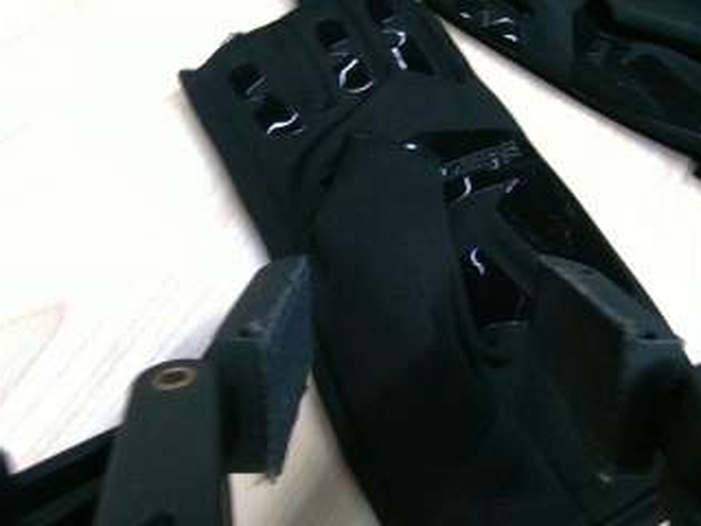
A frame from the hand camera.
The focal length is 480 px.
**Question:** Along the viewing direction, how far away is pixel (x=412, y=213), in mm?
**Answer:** 141 millimetres

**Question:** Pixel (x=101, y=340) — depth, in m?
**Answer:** 0.129 metres

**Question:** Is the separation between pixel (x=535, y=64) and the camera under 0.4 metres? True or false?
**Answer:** True

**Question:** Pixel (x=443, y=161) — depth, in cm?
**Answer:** 15.8 centimetres

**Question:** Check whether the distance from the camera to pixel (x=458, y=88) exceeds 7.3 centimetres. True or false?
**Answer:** True

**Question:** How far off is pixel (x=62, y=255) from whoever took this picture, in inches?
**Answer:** 5.4 inches

